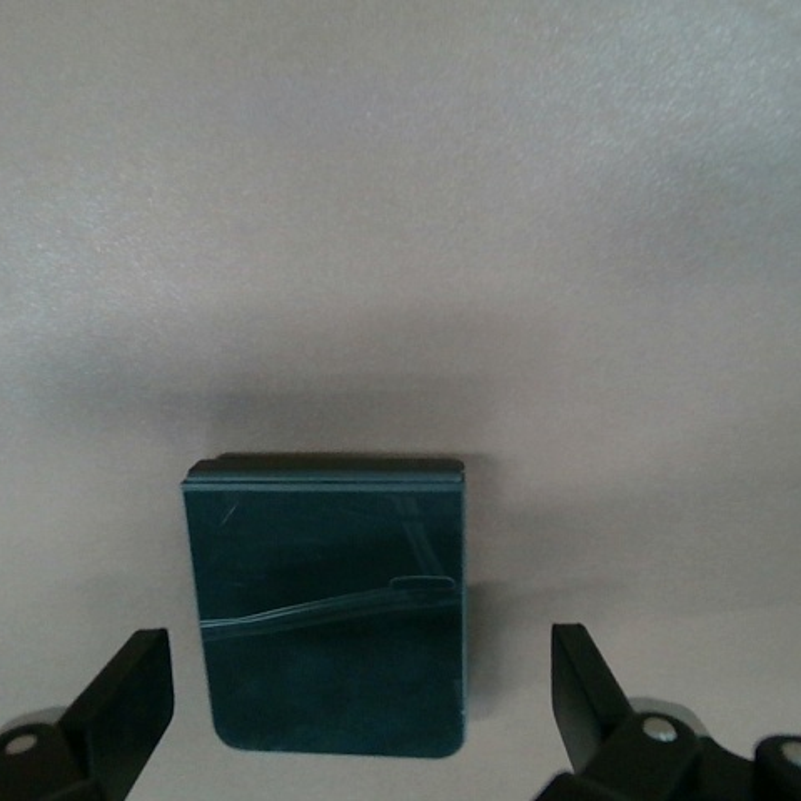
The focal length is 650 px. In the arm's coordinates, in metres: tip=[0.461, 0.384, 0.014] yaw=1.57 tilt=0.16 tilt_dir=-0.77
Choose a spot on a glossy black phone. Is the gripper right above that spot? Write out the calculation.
Glossy black phone: pixel (326, 601)
Where the gripper would land: (362, 638)
Error right in the image: about -0.007 m
Error up in the image: about 0.013 m
Image right, in the arm's axes = (cos(yaw), sin(yaw)) = (cos(1.57), sin(1.57)) = (0.001, 1.000)
Image up, in the arm's axes = (-sin(yaw), cos(yaw)) = (-1.000, 0.001)
Move = error right * image right + error up * image up = -0.007 * (0.001, 1.000) + 0.013 * (-1.000, 0.001) = (-0.013, -0.007) m
Target = tip + move = (0.461, 0.384) + (-0.013, -0.007) = (0.448, 0.377) m
Length of the move = sqrt((-0.013)^2 + (-0.007)^2) = 0.015 m
Lined up (within 0.02 m)? 0.015 < 0.02, so yes
